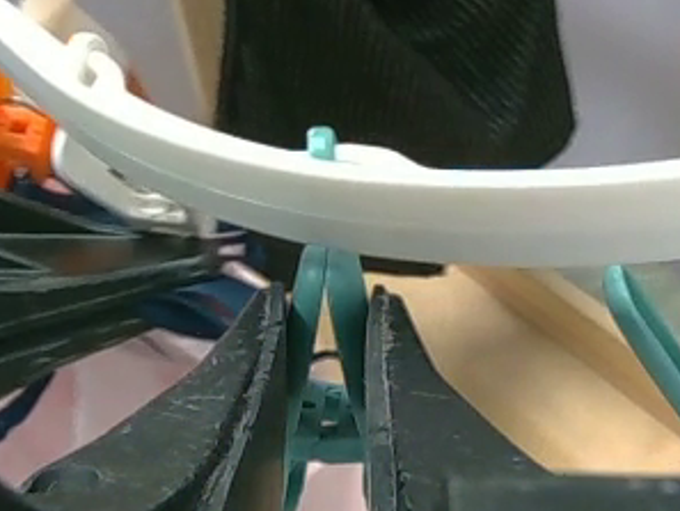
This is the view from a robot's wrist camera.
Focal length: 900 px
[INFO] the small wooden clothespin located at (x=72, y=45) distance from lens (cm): Not visible.
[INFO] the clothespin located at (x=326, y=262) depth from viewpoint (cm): 14.1
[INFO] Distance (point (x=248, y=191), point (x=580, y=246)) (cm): 5.0
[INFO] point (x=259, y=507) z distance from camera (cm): 10.0
